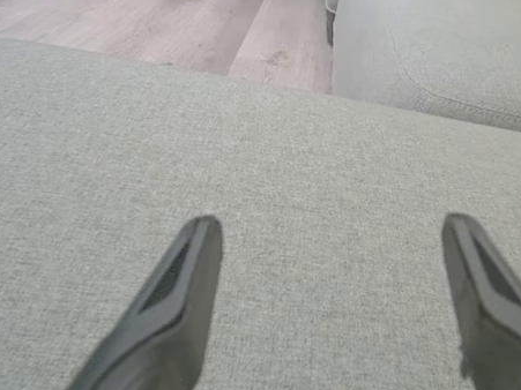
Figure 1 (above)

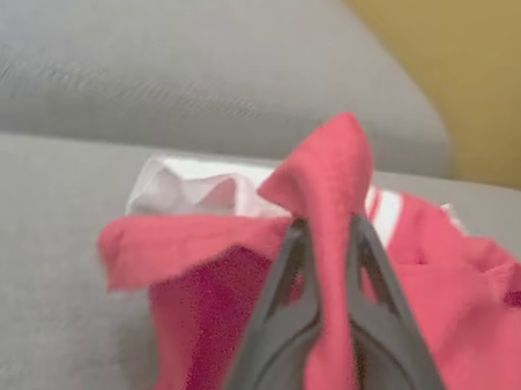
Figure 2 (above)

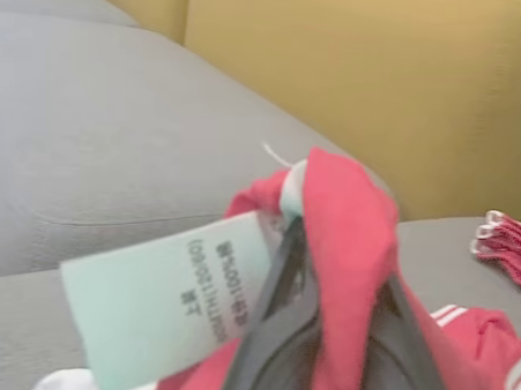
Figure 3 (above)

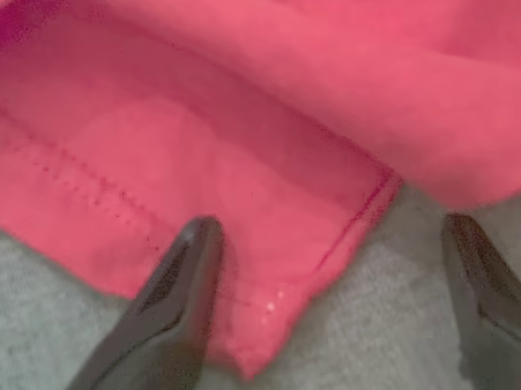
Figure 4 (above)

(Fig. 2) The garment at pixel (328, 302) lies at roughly 8.1 cm from the camera.
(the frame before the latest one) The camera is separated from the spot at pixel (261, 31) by 130.9 cm.
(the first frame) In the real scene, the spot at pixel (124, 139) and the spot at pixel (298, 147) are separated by 9.7 cm, point to point.
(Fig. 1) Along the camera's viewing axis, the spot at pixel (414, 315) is 22.5 cm out.
